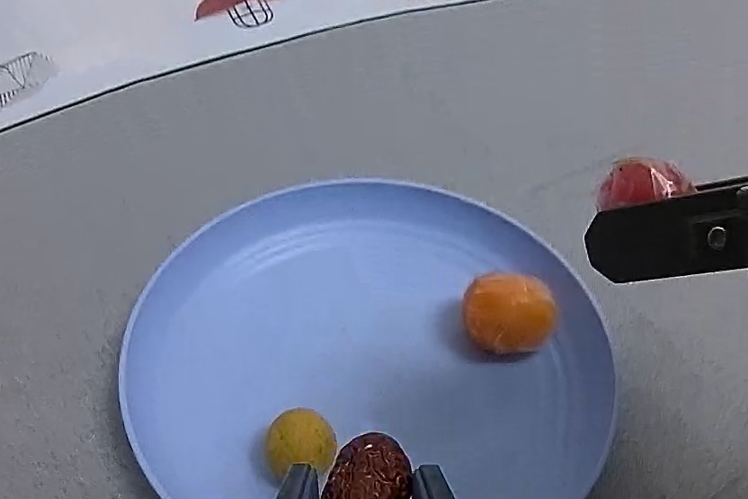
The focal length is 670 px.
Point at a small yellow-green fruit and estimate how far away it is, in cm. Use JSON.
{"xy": [302, 441], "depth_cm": 23.4}
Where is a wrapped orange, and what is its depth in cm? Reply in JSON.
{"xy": [510, 315], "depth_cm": 26.9}
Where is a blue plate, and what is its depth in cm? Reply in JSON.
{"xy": [351, 292], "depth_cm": 30.2}
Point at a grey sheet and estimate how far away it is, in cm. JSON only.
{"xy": [478, 93], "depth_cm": 41.7}
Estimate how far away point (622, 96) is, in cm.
42.9
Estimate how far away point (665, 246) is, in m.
0.13
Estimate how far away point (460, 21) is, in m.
0.48
